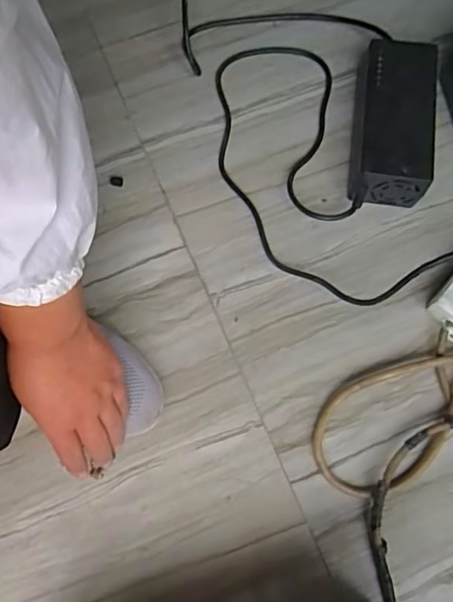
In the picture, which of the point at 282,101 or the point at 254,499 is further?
the point at 282,101

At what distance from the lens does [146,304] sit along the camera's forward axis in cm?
55.4

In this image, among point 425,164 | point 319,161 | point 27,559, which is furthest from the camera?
point 319,161

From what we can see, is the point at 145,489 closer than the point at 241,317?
Yes

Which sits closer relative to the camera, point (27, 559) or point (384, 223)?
point (27, 559)

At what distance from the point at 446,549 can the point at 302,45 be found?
0.57 meters

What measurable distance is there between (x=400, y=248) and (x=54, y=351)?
37.8 centimetres

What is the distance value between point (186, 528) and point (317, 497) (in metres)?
0.12

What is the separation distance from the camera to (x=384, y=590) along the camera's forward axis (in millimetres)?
482

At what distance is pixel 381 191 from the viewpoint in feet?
1.88

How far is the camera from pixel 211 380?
1.751 feet

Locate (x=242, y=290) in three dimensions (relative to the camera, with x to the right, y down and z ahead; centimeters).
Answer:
(1.6, -1.1, 56.4)

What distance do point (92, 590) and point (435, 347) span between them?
39.5 cm

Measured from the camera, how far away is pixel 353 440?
523 mm

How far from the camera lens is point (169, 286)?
56.1 centimetres

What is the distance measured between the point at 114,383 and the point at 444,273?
35.5 centimetres

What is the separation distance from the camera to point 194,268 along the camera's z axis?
0.57 m

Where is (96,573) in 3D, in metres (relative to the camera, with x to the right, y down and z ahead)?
(-0.117, 0.246, 0.480)

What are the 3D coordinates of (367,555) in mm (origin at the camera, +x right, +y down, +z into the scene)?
(126, 230, 492)

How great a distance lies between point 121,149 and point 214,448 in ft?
1.11

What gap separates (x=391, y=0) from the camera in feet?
2.31

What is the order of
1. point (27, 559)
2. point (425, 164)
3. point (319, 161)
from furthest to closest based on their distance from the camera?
point (319, 161) → point (425, 164) → point (27, 559)

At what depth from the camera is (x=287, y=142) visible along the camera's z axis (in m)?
0.62
